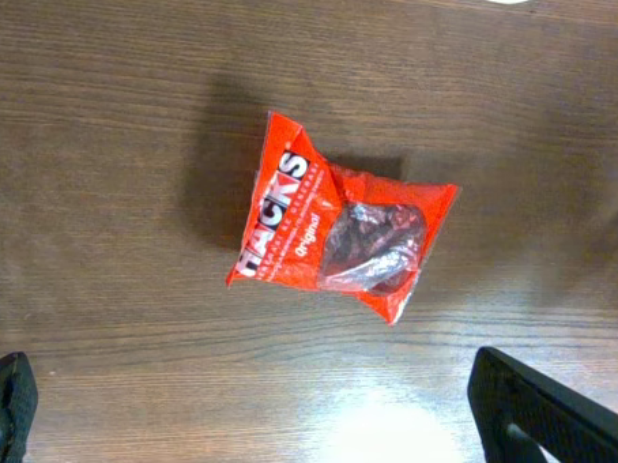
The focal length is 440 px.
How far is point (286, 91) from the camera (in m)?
0.321
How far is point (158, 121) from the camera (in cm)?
30.8
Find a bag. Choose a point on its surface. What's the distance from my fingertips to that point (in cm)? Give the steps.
Where the fingertips would meet: pixel (252, 375), depth ≈ 9.5 cm
Bag: pixel (343, 224), depth ≈ 30.4 cm
Forward = object depth - fingertip depth = 30.4 - 9.5 = 20.9 cm
Right of the fingertips ≈ 6.1 cm
Down from the fingertips ≈ -3.0 cm
Total distance = √(forward² + right² + down²) = √(20.9² + 6.1² + (-3.0)²) = 22.0 cm
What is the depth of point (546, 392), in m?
0.072
